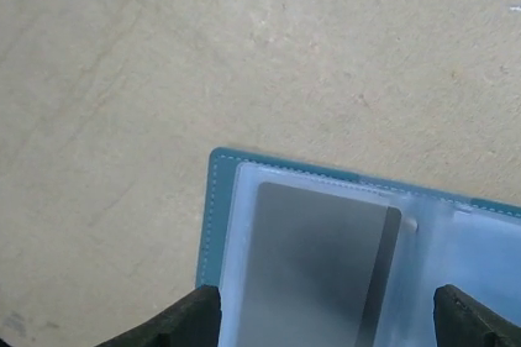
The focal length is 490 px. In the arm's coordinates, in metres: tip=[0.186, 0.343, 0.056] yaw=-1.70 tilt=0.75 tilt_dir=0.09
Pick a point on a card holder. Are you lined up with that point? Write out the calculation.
Card holder: pixel (329, 262)
Going straight down, the gripper lands at: (347, 270)
Offset right in the picture ~ -0.007 m
Offset up in the picture ~ 0.002 m
Picture right, in the arm's axes = (cos(yaw), sin(yaw)) = (cos(-1.70), sin(-1.70)) = (-0.129, -0.992)
Picture up, in the arm's axes = (-sin(yaw), cos(yaw)) = (0.992, -0.129)
Move = offset right * picture right + offset up * picture up = -0.007 * (-0.129, -0.992) + 0.002 * (0.992, -0.129) = (0.003, 0.007) m
Target = tip + move = (0.186, 0.343) + (0.003, 0.007) = (0.189, 0.350) m
Distance to move = sqrt(0.003**2 + 0.007**2) = 0.008 m
Lined up (within 0.02 m)? 0.008 < 0.02, so yes
